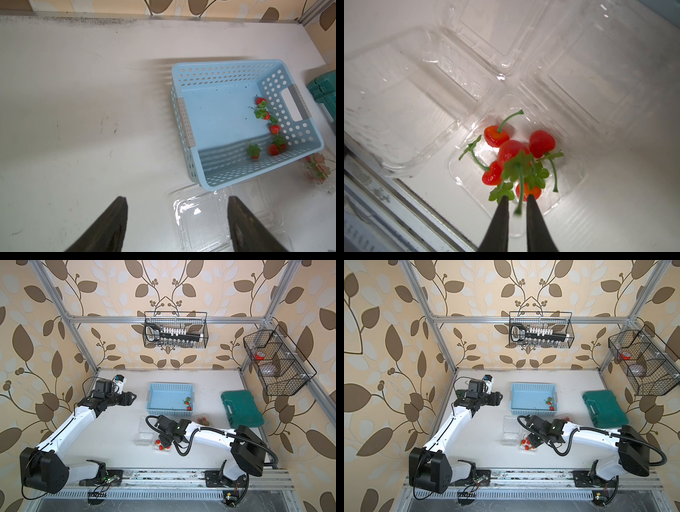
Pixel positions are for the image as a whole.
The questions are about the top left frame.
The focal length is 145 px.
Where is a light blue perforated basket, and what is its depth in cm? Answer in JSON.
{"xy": [224, 66], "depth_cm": 31.1}
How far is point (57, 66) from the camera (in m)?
0.292
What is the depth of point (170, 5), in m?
0.420
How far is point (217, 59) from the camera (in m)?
0.418
